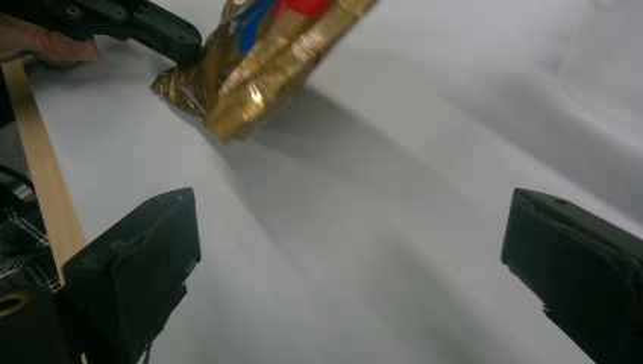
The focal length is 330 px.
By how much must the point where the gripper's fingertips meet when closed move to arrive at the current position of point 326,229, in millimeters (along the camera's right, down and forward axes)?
(-6, 18, 55)

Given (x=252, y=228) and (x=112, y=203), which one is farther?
(x=112, y=203)

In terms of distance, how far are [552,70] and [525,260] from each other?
15.4 cm

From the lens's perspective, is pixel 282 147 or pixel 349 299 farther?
pixel 282 147

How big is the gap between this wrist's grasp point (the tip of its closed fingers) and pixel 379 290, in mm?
60

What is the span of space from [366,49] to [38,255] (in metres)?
0.32

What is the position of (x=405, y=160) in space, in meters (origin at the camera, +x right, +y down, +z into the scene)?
(0.045, -0.012, 0.177)

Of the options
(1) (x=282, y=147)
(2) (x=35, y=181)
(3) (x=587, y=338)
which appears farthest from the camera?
(2) (x=35, y=181)

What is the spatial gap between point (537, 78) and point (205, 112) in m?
0.19

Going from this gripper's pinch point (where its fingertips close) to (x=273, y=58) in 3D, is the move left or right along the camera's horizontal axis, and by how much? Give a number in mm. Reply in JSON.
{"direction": "left", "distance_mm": 28}

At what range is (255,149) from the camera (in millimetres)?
197

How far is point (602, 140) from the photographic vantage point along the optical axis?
0.529ft

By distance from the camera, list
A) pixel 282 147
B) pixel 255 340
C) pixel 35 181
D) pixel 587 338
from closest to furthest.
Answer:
pixel 587 338 < pixel 255 340 < pixel 282 147 < pixel 35 181

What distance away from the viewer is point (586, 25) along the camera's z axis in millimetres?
195

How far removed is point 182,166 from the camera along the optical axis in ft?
0.66

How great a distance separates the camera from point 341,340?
0.14 m

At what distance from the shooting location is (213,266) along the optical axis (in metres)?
0.17

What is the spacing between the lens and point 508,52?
0.645 ft

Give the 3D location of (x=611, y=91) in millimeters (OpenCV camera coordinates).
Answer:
(152, -47, 171)

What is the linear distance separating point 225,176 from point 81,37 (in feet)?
0.40

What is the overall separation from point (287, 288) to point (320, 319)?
0.02m

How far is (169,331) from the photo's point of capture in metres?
0.16

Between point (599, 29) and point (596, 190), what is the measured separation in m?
0.11

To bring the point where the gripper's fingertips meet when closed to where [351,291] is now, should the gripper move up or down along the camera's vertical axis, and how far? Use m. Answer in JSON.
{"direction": "down", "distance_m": 0.044}

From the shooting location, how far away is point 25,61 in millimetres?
278

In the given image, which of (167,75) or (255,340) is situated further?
(167,75)

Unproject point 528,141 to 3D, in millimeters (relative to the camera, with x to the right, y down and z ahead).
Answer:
(107, -20, 168)
